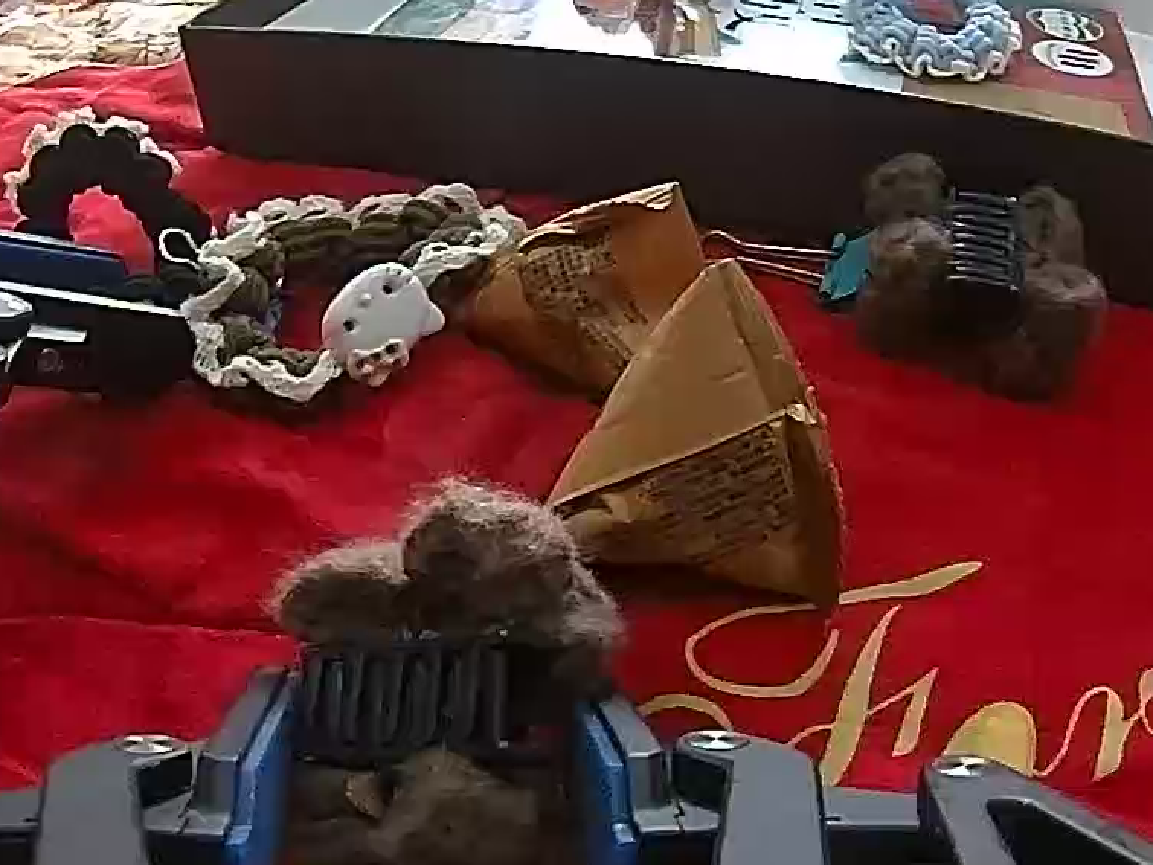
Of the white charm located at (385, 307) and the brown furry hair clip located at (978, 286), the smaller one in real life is the white charm.
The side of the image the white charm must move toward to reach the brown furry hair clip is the right.
